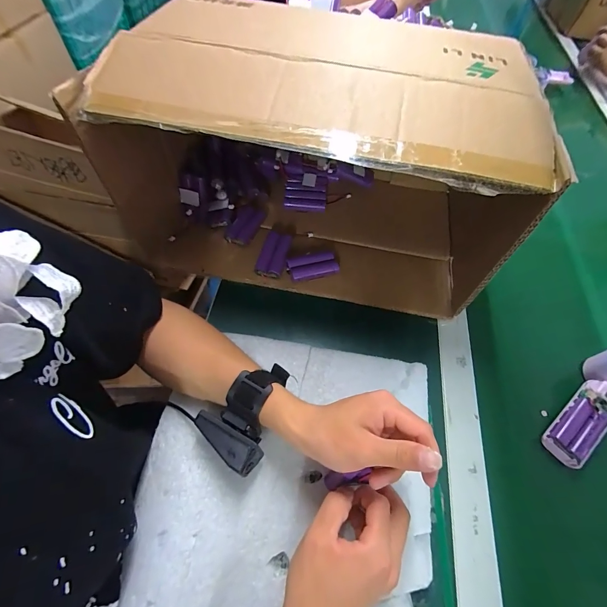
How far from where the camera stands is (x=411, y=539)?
28.0 cm

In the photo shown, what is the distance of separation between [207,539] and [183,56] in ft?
1.434

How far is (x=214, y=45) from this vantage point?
309 millimetres

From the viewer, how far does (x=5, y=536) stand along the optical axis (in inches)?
6.29

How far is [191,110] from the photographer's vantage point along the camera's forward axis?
277 mm

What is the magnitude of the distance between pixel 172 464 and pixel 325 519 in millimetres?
159

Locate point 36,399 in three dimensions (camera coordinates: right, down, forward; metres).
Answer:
(-0.161, 0.059, 0.197)

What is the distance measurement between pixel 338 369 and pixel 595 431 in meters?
0.290

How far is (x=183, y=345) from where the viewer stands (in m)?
0.321

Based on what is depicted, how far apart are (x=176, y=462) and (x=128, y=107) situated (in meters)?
0.319

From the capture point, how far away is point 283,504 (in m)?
0.296

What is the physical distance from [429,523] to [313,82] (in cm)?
42.5

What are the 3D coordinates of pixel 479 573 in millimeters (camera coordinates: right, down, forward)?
(164, 252, 277)

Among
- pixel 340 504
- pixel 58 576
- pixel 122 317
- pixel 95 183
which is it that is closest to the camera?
pixel 58 576

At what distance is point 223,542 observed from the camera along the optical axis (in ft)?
0.901

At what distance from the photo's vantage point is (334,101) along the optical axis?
0.935ft

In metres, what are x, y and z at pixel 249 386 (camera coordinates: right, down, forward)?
(-0.048, 0.076, 0.287)

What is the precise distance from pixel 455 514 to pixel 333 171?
497 mm

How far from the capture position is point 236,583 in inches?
10.31

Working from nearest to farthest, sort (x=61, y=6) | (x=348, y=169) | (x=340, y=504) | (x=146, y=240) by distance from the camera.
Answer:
(x=340, y=504) < (x=146, y=240) < (x=348, y=169) < (x=61, y=6)

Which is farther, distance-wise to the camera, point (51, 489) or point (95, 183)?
point (95, 183)

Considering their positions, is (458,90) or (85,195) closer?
(458,90)

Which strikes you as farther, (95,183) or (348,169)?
(95,183)
